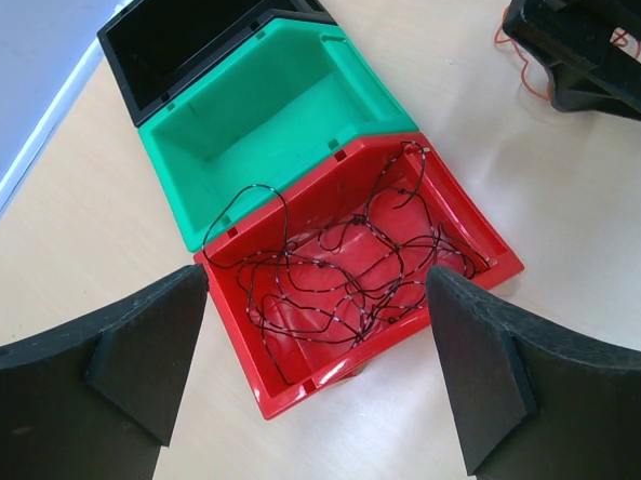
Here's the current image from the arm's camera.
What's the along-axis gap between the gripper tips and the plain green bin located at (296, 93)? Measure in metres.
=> 0.239
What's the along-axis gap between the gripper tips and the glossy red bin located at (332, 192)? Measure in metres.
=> 0.114
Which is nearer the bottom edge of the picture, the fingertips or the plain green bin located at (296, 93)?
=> the fingertips
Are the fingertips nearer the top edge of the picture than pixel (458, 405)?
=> yes
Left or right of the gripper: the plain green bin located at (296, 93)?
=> left
